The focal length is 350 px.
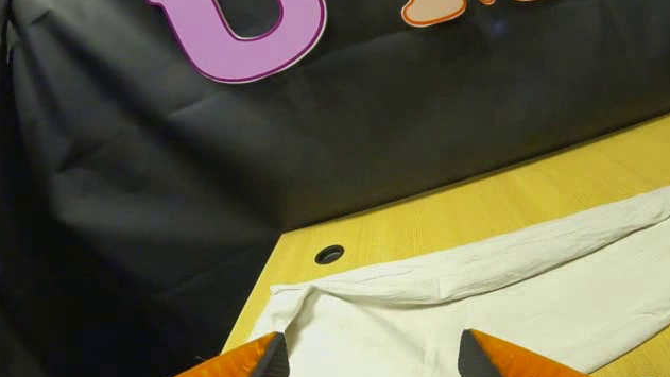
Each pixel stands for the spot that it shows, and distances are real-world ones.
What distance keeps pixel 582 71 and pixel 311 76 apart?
0.492 m

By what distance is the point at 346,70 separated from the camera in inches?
19.87

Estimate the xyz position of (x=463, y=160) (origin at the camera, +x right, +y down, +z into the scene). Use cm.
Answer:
(22.8, -5.7, 57.3)

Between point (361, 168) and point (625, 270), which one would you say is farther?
point (361, 168)

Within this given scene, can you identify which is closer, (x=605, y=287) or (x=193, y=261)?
(x=605, y=287)

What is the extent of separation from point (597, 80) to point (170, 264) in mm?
950

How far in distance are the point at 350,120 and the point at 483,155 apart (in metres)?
0.248

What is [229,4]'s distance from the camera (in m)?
0.450

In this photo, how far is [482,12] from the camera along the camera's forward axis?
44.3 centimetres

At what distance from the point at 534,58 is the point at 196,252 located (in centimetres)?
76.3

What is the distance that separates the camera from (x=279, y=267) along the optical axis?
0.579 metres

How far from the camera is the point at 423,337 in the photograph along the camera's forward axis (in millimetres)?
288

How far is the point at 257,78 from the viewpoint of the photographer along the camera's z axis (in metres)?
0.516

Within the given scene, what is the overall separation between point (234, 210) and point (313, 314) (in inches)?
13.25

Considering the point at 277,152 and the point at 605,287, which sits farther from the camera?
the point at 277,152

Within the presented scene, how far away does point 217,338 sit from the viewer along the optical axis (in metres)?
0.704

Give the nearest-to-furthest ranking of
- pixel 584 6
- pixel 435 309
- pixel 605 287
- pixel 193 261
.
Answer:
pixel 605 287 → pixel 435 309 → pixel 584 6 → pixel 193 261

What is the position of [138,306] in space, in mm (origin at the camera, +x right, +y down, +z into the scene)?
(-458, 299, 644)

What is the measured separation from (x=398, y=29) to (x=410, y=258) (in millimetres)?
387

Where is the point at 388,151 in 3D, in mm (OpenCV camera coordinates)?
(90, -72, 572)

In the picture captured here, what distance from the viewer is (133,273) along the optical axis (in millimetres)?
621

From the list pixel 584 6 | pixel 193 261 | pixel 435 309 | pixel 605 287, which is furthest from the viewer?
pixel 193 261

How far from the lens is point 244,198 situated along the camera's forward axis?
635 mm
